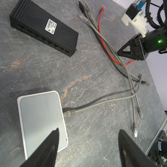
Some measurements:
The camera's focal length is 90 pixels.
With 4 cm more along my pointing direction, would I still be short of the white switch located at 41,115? yes
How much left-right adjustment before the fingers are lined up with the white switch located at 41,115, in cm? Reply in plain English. My estimate is 8 cm left.
